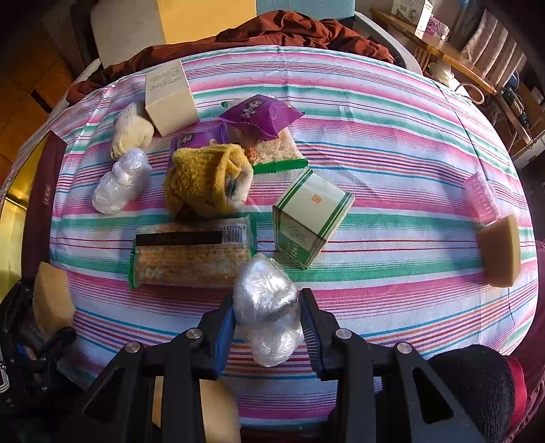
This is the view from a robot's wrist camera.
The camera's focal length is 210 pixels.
**How much is the width of the green-edged cracker pack at (194,259)? Tell me briefly.**
My estimate is 1.8 inches.

